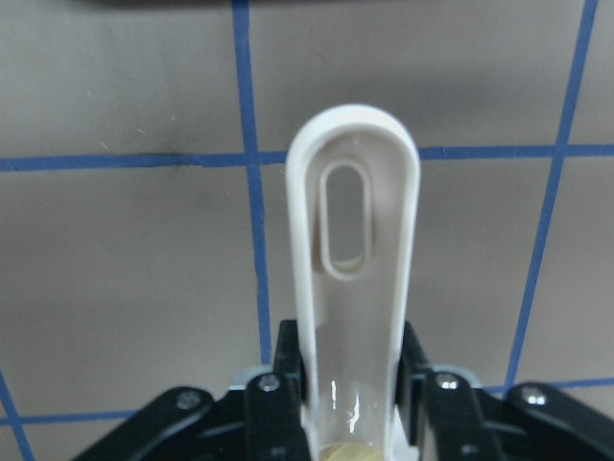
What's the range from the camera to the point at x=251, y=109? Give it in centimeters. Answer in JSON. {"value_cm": 31.7}
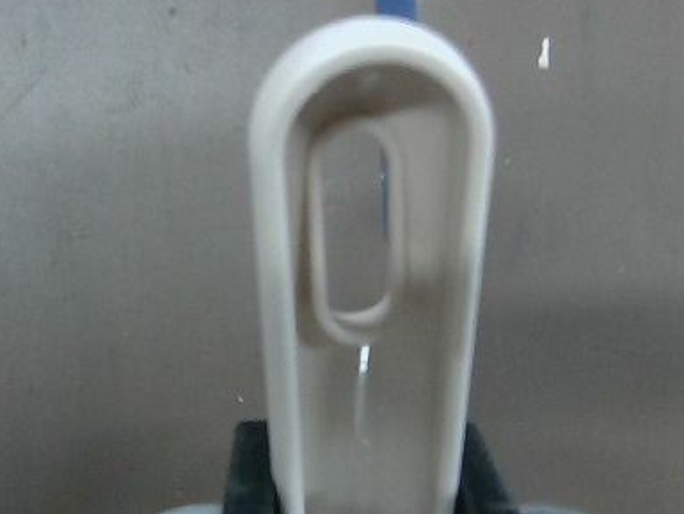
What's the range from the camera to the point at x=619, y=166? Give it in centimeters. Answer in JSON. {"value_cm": 22.2}
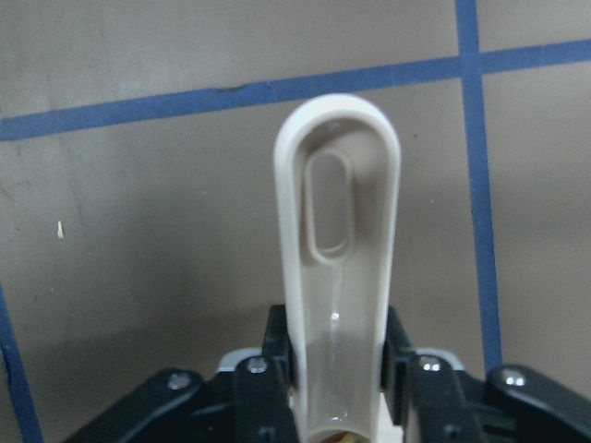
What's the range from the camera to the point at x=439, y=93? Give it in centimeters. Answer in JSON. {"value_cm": 19.9}
